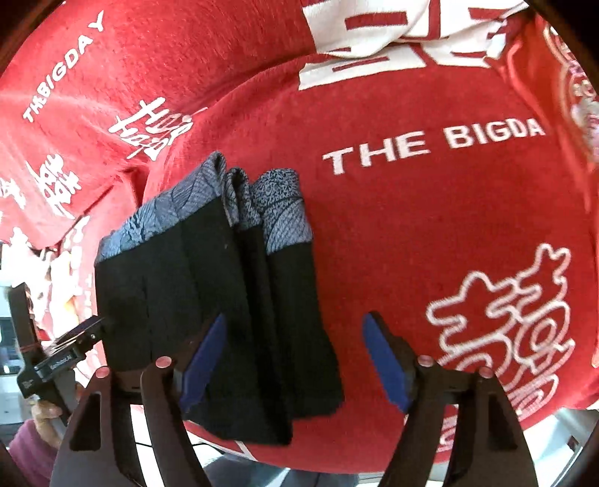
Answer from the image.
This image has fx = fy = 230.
Measure the pants at <224, 292> to the point at <396, 175>, straight line.
[A] 0.157 m [B] 0.112 m [C] 0.079 m
A
Give me the range from the camera to the pants at <224, 292>.
[A] 0.067 m [B] 0.246 m [C] 0.129 m
C
How far is the point at <134, 274> from me, looking through this camera?
[A] 0.383 m [B] 0.178 m
B
